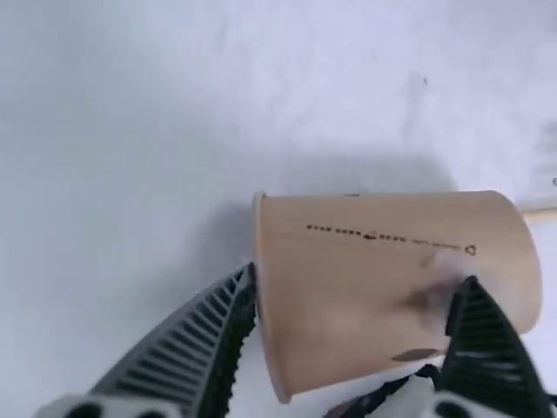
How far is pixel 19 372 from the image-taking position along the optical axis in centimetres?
21.6

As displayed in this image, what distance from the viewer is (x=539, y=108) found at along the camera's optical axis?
5.86 inches

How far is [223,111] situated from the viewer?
0.543ft

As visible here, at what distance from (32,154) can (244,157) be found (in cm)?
9.9

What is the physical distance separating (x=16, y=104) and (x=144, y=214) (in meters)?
0.073

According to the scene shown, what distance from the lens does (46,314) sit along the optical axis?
0.205m

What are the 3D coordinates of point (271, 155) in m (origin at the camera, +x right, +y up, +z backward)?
(-0.002, 0.024, -0.169)

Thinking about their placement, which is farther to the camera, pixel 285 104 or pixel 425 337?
pixel 285 104

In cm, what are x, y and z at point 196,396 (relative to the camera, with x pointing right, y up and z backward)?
(-1.7, -3.9, -8.3)

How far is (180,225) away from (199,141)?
0.132 ft

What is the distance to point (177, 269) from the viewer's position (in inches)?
7.46

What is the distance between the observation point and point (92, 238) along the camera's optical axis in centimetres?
19.0

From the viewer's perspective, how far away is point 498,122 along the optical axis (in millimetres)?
152

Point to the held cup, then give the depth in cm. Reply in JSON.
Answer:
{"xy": [383, 252], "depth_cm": 12.5}

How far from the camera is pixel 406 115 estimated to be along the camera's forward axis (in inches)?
6.16

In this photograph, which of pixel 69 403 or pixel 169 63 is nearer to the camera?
pixel 69 403

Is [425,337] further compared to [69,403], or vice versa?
[425,337]

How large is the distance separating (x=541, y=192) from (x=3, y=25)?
23.3 cm
